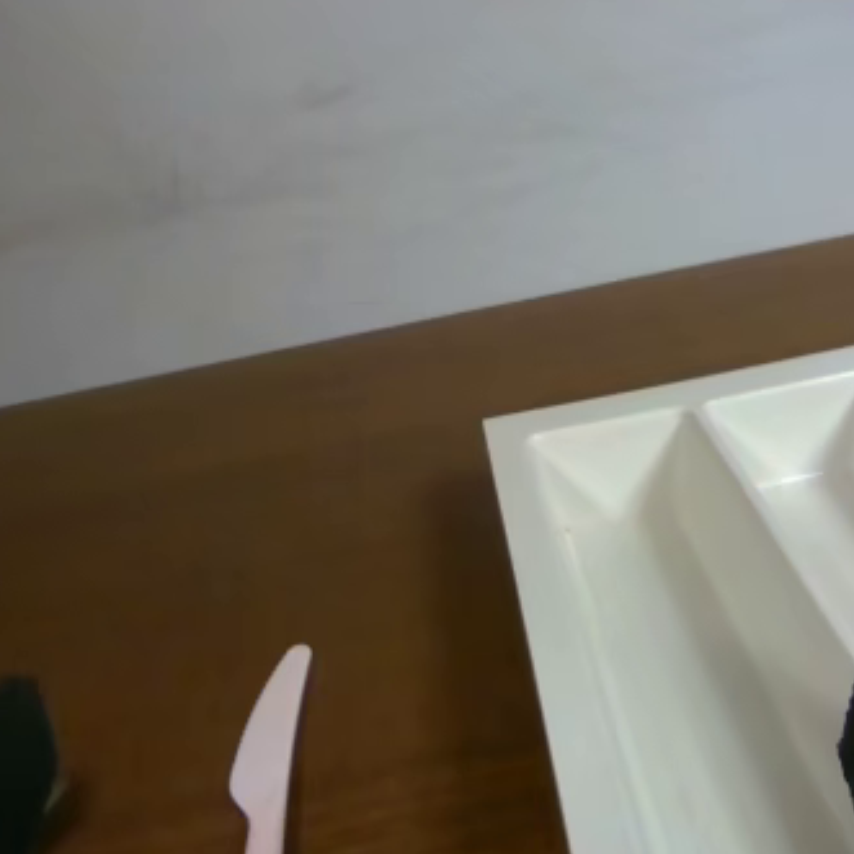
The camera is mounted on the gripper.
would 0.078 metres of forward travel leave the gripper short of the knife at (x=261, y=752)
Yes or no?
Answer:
yes
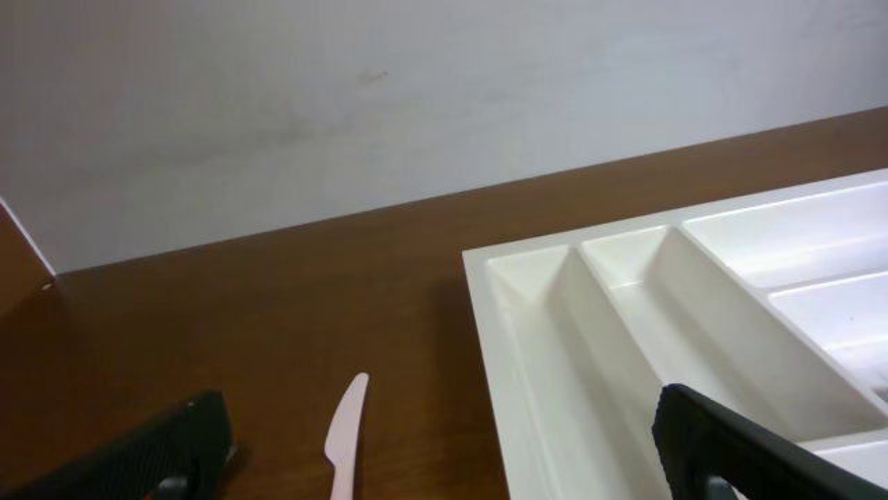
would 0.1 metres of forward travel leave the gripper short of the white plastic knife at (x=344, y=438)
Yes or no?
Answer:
yes
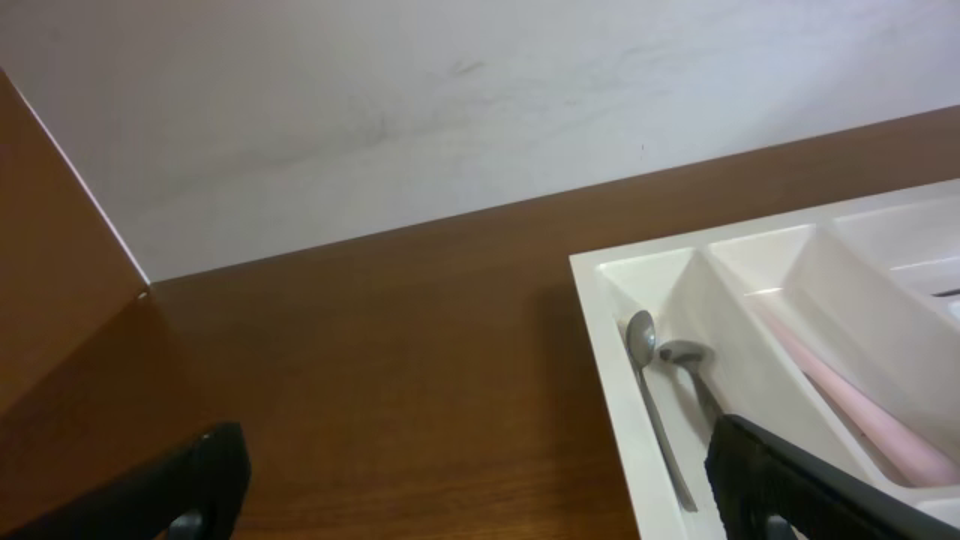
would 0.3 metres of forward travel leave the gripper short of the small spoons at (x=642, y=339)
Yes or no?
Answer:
no
